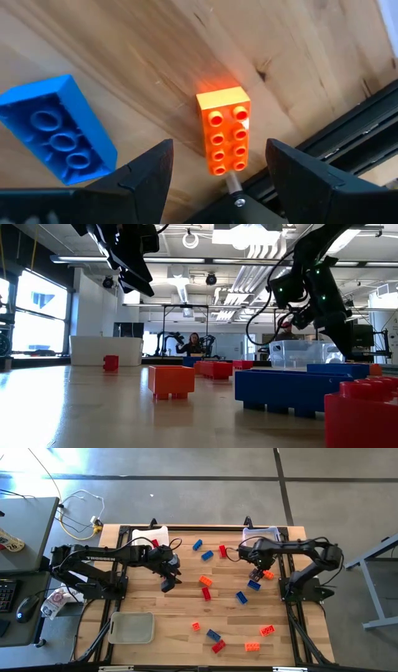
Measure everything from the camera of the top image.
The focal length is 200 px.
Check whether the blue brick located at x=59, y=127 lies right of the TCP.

No

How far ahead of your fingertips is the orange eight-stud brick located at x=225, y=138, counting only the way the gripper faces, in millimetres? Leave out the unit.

24

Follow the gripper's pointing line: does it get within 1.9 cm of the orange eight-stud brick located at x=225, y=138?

Yes

